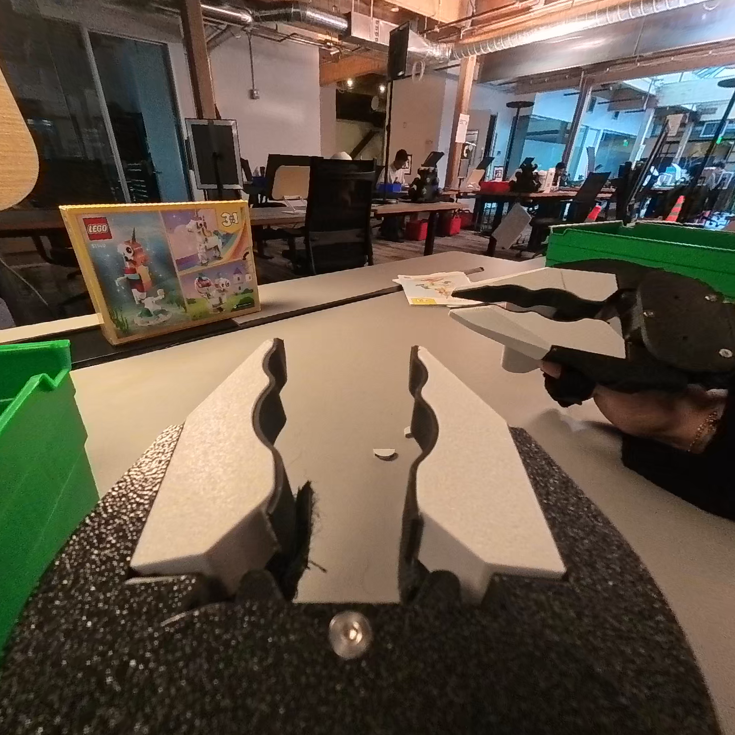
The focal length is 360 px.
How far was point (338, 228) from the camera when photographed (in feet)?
7.54

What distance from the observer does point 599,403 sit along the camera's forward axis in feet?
0.89

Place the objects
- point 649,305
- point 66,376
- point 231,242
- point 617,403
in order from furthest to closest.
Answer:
point 231,242 > point 617,403 > point 649,305 > point 66,376

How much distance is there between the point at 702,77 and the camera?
5466 mm

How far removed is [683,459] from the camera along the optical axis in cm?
25.1

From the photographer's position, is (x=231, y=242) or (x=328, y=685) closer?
(x=328, y=685)

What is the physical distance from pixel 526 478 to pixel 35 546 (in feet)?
0.55

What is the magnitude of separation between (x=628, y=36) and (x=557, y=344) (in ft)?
23.70

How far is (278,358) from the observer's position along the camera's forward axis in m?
0.12

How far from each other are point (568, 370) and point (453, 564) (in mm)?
203

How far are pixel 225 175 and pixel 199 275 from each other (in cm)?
181.6

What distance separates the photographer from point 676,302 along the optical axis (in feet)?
0.76

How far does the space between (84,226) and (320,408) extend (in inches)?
11.58

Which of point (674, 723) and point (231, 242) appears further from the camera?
point (231, 242)

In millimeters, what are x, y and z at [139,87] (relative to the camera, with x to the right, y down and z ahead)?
(-3116, -3784, 4862)

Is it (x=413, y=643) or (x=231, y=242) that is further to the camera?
(x=231, y=242)

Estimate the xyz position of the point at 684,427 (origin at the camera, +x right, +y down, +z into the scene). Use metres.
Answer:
(0.204, 0.039, 0.246)

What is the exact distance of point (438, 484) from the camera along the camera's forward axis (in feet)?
0.25

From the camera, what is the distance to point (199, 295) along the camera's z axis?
442 mm

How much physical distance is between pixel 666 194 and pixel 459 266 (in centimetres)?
612.7

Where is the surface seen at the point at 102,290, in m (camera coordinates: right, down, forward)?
(-0.282, -0.081, 0.366)

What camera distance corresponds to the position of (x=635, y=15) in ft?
15.42

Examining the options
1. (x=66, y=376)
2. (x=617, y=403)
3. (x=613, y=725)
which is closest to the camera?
(x=613, y=725)
